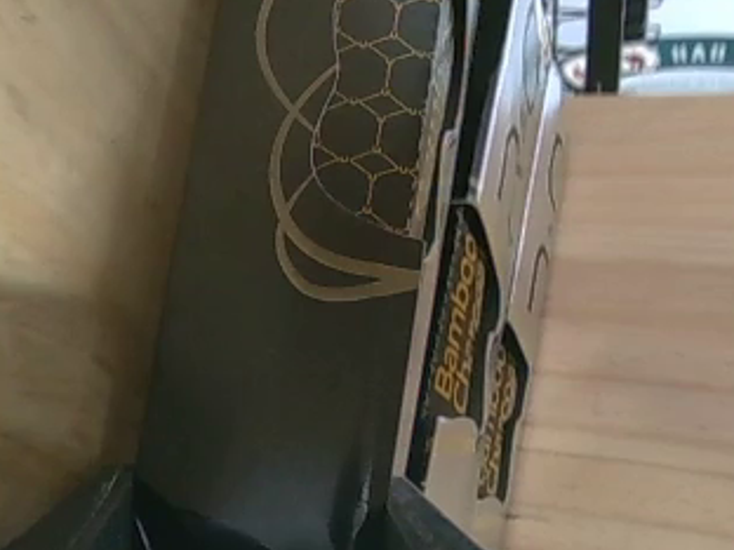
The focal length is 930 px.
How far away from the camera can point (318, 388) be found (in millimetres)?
135

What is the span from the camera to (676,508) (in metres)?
0.26

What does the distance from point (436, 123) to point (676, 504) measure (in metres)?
0.16

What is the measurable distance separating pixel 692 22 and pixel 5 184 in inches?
25.81

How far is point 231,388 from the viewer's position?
13.6 centimetres

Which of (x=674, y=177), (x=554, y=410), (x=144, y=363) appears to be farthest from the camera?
(x=674, y=177)

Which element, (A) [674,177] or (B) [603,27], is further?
(B) [603,27]

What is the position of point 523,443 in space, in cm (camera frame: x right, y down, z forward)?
(4.6, 5.0, 27.6)

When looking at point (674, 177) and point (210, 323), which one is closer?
point (210, 323)

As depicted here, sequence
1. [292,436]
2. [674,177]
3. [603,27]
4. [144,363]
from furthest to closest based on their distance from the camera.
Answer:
[603,27] > [674,177] > [144,363] > [292,436]

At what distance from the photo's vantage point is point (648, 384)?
27.4cm

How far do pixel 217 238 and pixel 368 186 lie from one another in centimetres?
2.4

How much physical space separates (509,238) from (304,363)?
0.359 ft

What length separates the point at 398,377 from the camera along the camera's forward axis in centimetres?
13.4

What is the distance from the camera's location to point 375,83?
0.482 ft

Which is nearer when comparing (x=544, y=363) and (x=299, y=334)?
(x=299, y=334)

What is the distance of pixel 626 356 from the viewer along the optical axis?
11.03 inches

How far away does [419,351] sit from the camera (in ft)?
0.46

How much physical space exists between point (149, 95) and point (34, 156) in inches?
1.23

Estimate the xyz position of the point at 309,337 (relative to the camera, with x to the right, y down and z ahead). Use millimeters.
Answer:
(-9, 9, 137)

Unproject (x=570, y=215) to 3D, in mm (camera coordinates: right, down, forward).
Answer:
(64, -18, 307)

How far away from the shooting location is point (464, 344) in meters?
0.20

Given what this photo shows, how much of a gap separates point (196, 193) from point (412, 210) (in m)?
0.03
